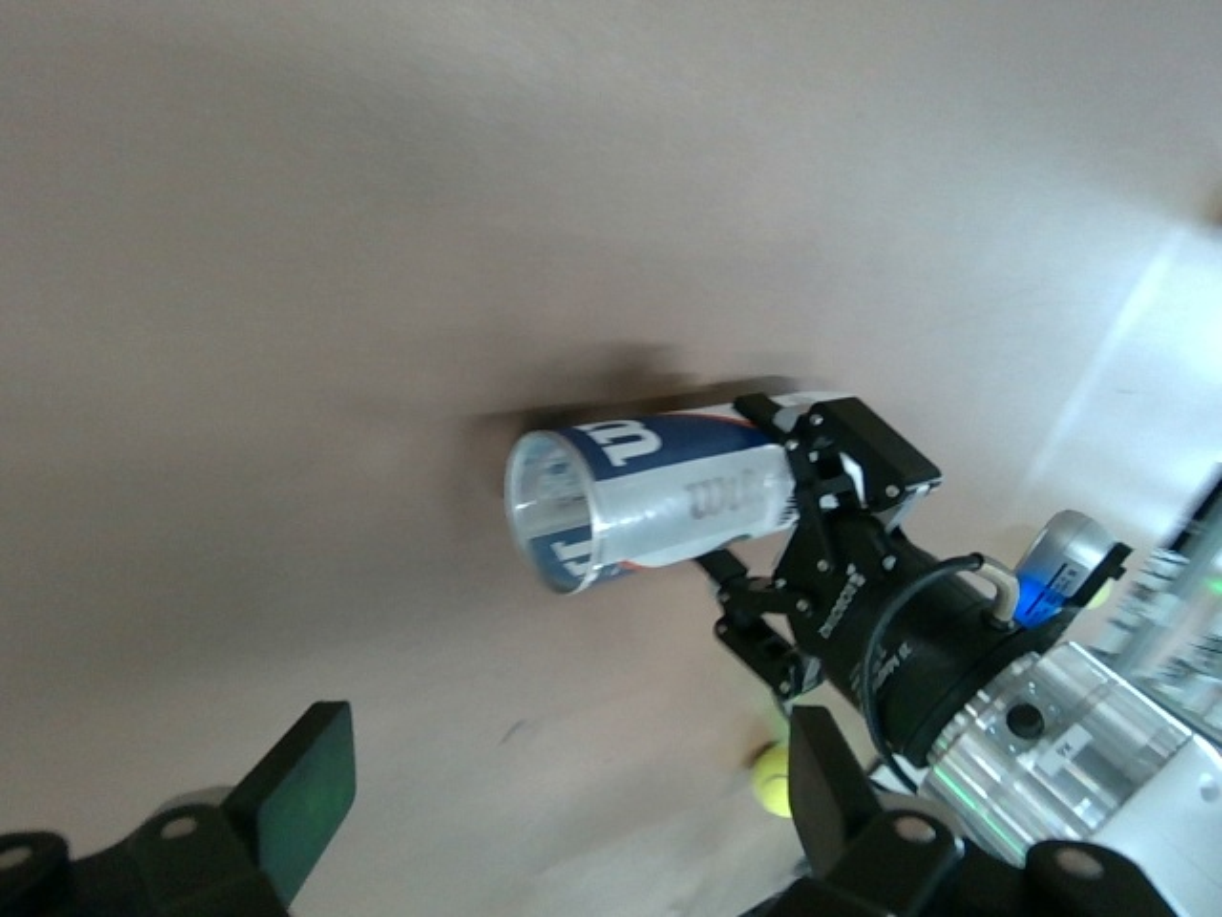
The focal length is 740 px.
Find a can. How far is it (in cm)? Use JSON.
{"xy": [608, 497], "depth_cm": 29.4}
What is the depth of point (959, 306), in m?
0.52
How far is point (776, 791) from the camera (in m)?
0.70
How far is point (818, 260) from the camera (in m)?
0.41
